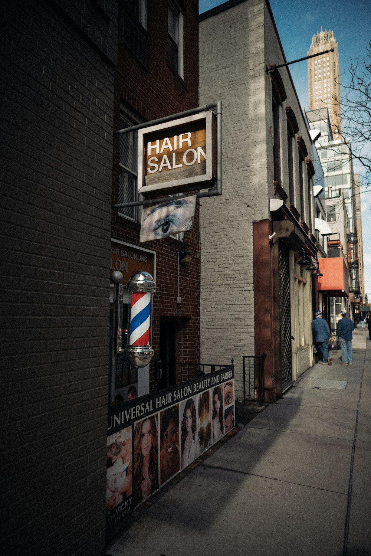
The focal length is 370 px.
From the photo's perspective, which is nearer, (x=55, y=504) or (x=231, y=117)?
(x=55, y=504)

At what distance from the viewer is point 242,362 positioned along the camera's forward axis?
8734 millimetres

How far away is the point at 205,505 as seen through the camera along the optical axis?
3793 millimetres

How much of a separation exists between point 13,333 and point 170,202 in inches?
90.4

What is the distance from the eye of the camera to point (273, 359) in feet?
27.7

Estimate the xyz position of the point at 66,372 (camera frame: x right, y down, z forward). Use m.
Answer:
(-0.88, 0.71, 2.74)

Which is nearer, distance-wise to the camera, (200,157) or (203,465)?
(200,157)

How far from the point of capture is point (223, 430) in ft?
19.4

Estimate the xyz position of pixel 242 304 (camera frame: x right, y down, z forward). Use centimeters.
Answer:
(138, 65, 891)

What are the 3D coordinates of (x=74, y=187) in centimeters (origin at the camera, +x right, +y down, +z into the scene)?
(-89, -72, 296)

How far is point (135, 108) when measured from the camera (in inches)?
259

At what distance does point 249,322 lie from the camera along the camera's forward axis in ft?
28.7

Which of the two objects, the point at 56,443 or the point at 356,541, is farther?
the point at 356,541

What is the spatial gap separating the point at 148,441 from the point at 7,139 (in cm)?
316

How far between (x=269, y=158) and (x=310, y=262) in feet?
16.9

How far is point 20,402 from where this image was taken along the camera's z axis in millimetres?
2354

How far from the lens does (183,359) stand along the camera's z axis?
842 centimetres

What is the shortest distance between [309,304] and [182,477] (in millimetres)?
10951

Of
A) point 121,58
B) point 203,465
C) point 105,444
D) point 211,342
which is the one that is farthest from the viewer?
point 211,342

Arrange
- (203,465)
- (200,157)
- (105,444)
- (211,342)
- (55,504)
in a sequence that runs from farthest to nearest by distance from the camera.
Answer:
1. (211,342)
2. (203,465)
3. (200,157)
4. (105,444)
5. (55,504)

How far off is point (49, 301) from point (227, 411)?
14.2 ft

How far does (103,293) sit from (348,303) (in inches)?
1781

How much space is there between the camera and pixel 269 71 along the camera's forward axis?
9500 mm
